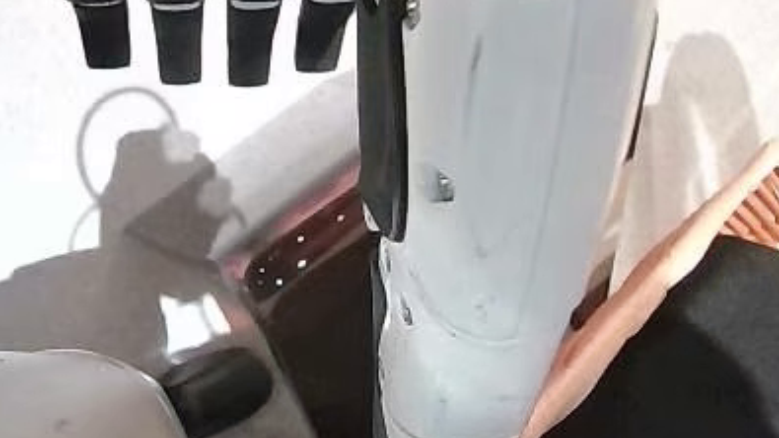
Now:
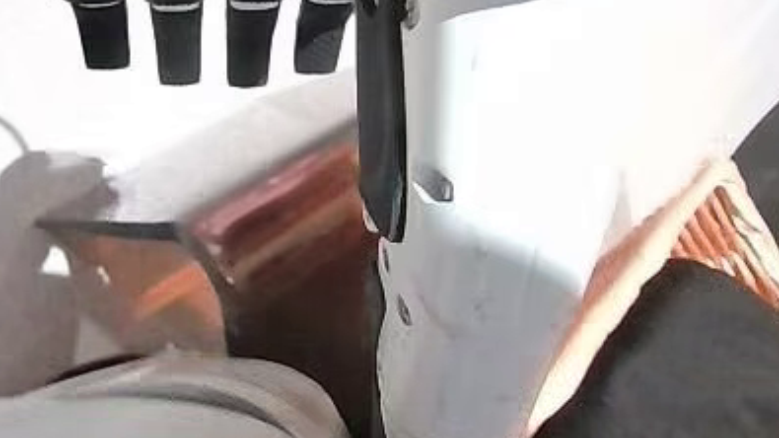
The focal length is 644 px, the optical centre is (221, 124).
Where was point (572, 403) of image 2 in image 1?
[590, 397]
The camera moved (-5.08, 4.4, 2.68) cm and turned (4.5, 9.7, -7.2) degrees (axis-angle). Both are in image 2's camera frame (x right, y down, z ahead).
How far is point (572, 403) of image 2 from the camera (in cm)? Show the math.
Same point in image 1: (590, 397)
Lens distortion: small
Without the rotation = (590, 397) rotated by (-4.5, -9.7, 7.2) degrees = (430, 472)
Parallax in x = 430 - 572 = -142 px
Pixels from centre = 430 - 221 = 209 px
Depth = (focal length * move right - pixels from centre * move ahead) / parallax = (644 * (-5.08) - 209 * 2.68) / (-142) = (-3271.52 - 560.12) / (-142) = -3831.64 / (-142) = 27.0 cm
